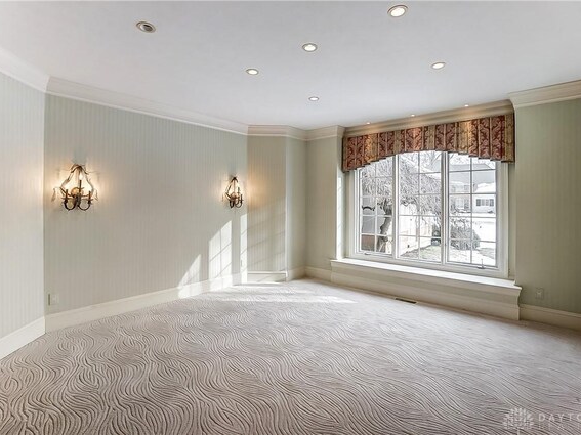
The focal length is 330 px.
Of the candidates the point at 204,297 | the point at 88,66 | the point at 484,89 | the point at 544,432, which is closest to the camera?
the point at 544,432

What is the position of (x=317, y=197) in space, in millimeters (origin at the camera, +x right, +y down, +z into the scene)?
(486, -374, 6026)

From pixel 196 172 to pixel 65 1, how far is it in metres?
2.83

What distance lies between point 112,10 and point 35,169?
1.97 metres

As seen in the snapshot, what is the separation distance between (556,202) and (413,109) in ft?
6.68

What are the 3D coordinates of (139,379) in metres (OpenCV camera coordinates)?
(-1.19, 1.27, 2.59)

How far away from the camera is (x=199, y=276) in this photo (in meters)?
4.98

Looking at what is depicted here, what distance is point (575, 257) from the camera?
3.61m

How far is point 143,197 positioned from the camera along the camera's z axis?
433cm

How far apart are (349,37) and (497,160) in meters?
2.87

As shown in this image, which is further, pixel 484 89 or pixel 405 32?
pixel 484 89

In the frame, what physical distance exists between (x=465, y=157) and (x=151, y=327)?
4696 mm

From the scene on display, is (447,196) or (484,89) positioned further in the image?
(447,196)

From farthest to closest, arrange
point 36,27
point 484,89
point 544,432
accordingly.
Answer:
point 484,89 > point 36,27 > point 544,432

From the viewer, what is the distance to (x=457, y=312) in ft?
13.8

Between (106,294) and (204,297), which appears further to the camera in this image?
(204,297)

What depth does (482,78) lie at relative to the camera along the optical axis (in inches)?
135

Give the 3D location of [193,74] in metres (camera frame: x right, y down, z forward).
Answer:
(-0.99, -1.46, 3.35)

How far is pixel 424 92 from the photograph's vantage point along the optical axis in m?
3.88

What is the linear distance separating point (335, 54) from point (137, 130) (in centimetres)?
274

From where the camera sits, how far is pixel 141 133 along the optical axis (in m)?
4.28

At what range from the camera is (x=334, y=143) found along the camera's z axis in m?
5.79

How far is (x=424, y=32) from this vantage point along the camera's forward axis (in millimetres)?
2523
